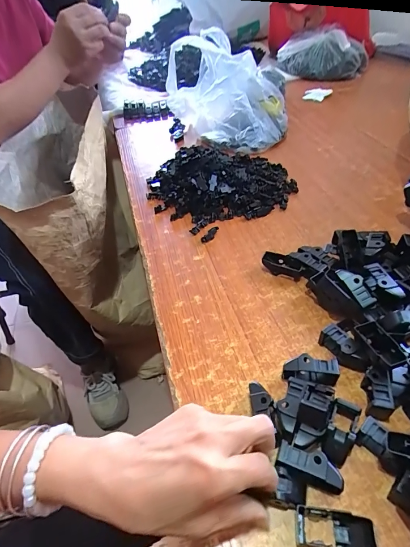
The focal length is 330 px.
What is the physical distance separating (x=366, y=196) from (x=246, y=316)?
0.997 ft

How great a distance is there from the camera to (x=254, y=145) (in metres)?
0.619

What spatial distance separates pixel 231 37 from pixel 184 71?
36.8 centimetres

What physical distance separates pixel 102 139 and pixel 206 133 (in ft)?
0.691

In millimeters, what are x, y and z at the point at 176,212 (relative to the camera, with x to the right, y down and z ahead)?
(-45, -96, 514)

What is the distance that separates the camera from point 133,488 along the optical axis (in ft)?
0.666

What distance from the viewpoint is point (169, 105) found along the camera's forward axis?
0.731 meters

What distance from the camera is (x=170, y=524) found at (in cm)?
20.0

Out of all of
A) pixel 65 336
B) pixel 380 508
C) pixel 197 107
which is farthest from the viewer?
pixel 65 336

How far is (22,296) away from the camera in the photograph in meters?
0.640

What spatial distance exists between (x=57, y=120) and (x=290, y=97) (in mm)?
565

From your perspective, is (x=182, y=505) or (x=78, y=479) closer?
(x=182, y=505)

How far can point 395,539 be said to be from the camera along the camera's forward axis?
9.08 inches

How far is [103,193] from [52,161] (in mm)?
307

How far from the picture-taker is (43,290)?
0.643 m

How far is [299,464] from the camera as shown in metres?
0.248

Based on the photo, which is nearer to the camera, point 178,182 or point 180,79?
point 178,182

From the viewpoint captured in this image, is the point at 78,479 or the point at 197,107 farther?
the point at 197,107

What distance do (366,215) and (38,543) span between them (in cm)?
56.6

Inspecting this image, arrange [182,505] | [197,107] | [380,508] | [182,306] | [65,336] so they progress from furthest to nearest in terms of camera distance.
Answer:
[65,336] → [197,107] → [182,306] → [380,508] → [182,505]

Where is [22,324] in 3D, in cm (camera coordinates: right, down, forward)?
(-60.9, 17.2, 110.1)

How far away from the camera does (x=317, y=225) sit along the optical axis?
48.0 cm

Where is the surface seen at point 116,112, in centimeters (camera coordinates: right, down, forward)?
(-21.4, -39.1, 79.9)
